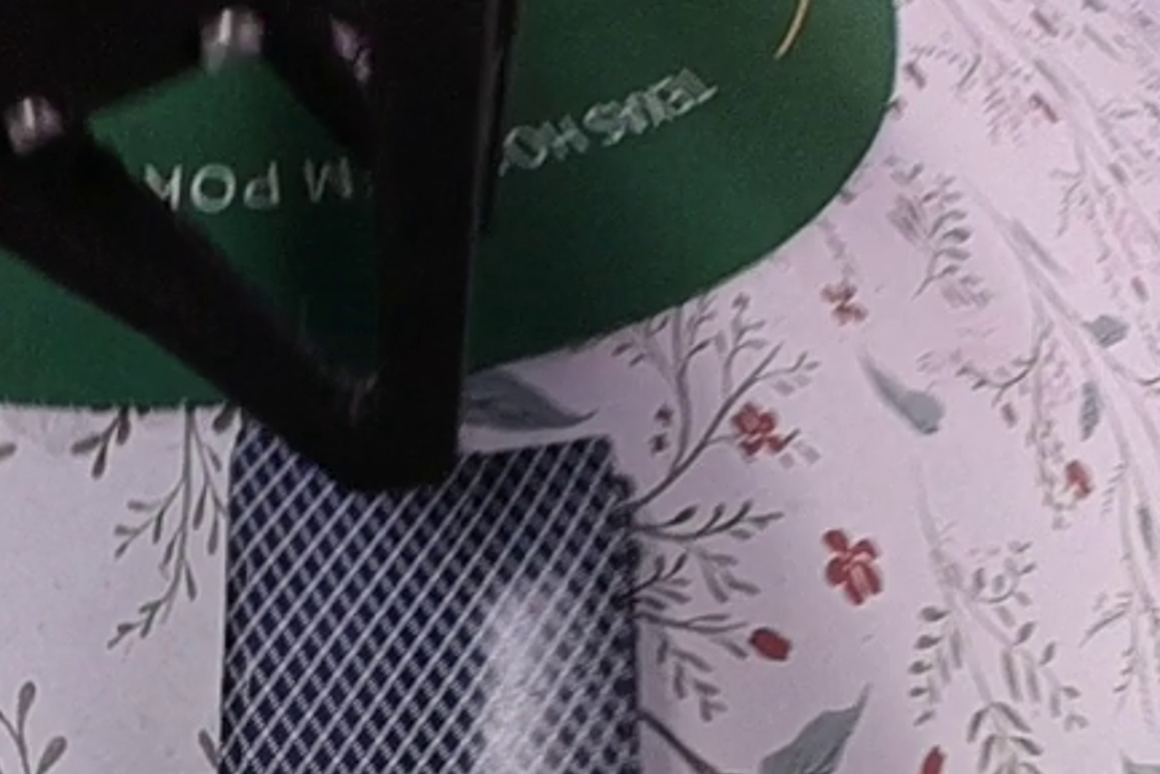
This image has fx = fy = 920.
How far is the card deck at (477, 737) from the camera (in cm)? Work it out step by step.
True span ~ 5.8 cm
Edges: (221, 742), (636, 734)
Span in pixels = sqrt((636 - 221)**2 + (742 - 734)**2) = 415 px
Distance = focal length * true span / span in pixels = 920 * 5.8 / 415 = 12.9 cm
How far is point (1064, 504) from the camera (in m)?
0.209
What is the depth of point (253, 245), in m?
0.173
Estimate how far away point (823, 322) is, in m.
0.205
